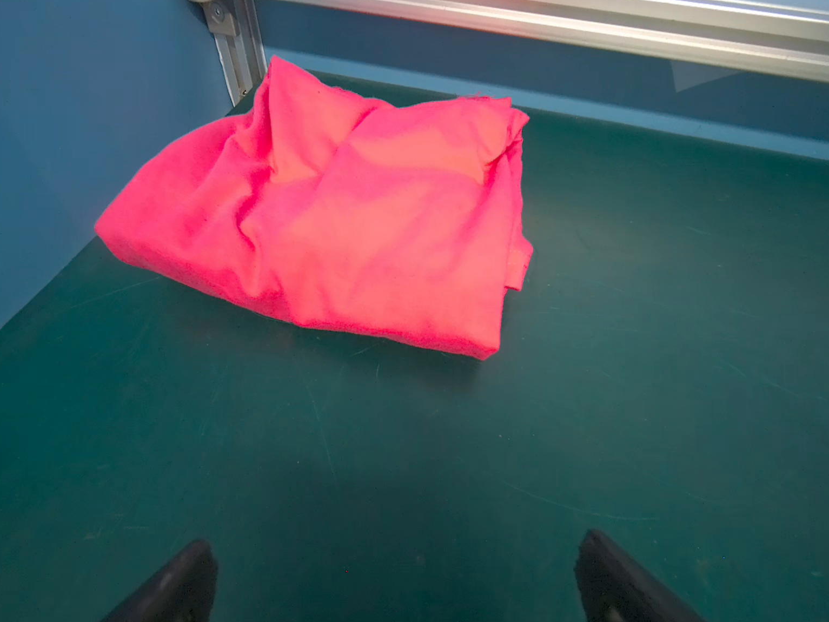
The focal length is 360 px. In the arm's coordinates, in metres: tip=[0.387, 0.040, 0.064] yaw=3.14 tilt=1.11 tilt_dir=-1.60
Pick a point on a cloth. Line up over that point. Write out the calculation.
Cloth: at (333, 209)
Spot straight below the gripper: (384, 564)
Offset right in the image ≈ -0.028 m
Offset up in the image ≈ 0.137 m
Image right, in the arm's axes = (cos(yaw), sin(yaw)) = (cos(3.14), sin(3.14)) = (-1.000, 0.002)
Image up, in the arm's axes = (-sin(yaw), cos(yaw)) = (-0.002, -1.000)
Move = offset right * image right + offset up * image up = -0.028 * (-1.000, 0.002) + 0.137 * (-0.002, -1.000) = (0.028, -0.137) m
New position = tip + move = (0.387, 0.040) + (0.028, -0.137) = (0.415, -0.097) m
Distance to move = sqrt(0.028^2 + (-0.137)^2) = 0.140 m
Lined up already (within 0.02 m)? 0.140 >= 0.02, so no
